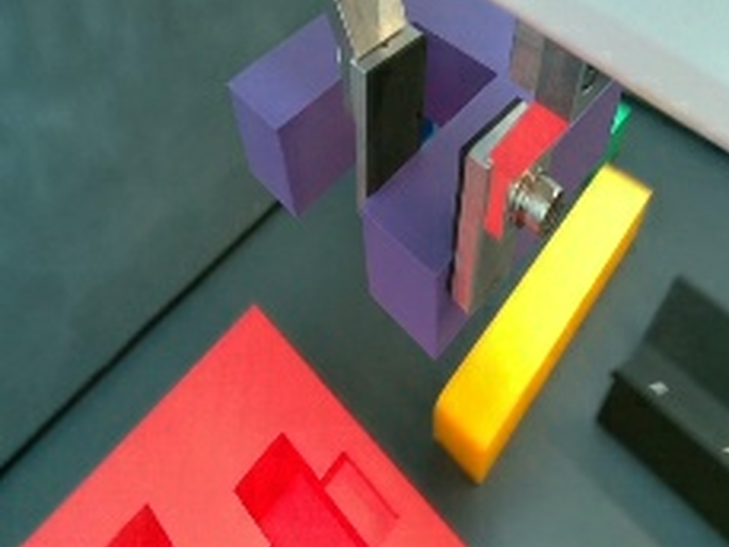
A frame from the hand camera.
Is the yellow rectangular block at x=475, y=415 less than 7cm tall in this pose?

yep

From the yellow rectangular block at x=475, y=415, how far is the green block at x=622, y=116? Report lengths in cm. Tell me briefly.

approx 24.4cm

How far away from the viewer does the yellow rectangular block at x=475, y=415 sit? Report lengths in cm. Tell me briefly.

Close to 28.9cm.

